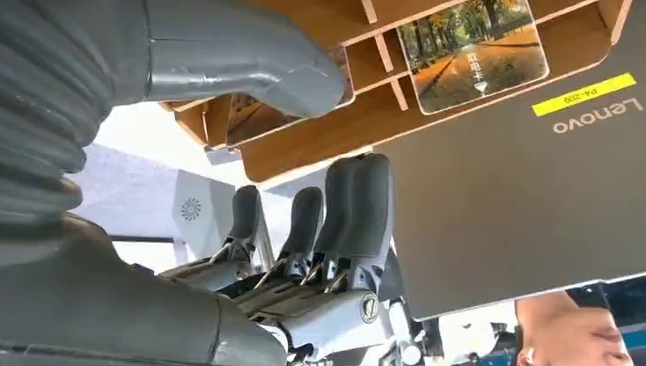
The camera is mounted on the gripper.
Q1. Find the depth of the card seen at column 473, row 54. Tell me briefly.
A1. I'd estimate 15.6 centimetres.

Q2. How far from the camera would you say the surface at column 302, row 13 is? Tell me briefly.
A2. The camera is 15.4 centimetres from the surface at column 302, row 13.

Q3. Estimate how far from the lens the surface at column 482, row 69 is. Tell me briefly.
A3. 15.4 centimetres, roughly.

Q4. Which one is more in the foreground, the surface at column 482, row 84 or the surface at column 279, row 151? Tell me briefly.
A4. The surface at column 482, row 84 is closer.

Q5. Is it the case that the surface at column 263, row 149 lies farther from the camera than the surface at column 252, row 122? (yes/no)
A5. yes

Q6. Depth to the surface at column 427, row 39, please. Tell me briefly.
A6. Somewhere near 16.1 centimetres.

